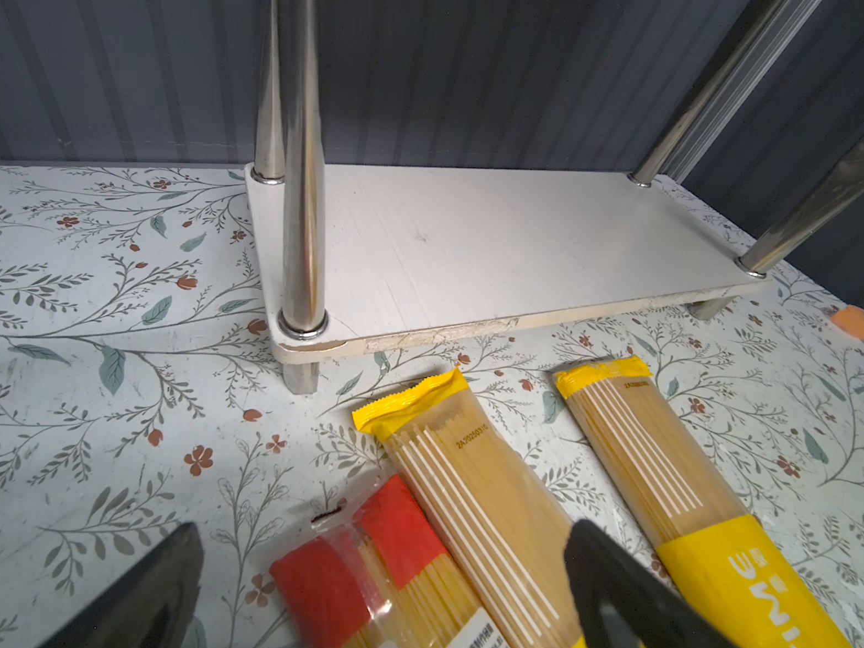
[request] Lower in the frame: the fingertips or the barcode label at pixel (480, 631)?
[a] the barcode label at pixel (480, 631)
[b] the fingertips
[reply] [a] the barcode label at pixel (480, 631)
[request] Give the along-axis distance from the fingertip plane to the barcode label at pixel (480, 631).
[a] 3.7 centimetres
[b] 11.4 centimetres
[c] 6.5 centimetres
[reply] [a] 3.7 centimetres
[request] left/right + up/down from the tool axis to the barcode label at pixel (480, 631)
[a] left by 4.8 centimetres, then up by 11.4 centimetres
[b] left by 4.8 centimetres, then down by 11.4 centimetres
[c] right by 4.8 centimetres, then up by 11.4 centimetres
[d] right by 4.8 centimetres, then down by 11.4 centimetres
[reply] [d] right by 4.8 centimetres, then down by 11.4 centimetres
